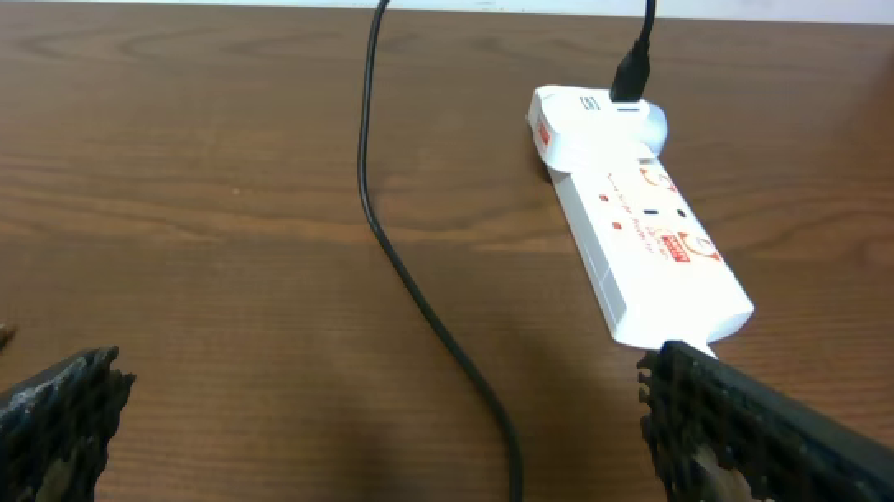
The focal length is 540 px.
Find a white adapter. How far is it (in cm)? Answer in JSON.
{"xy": [670, 297], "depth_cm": 23.5}
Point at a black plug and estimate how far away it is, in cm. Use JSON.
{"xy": [634, 68], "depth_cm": 29.9}
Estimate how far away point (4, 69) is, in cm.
46.0
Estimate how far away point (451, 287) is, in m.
0.274
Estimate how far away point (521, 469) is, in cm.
20.4
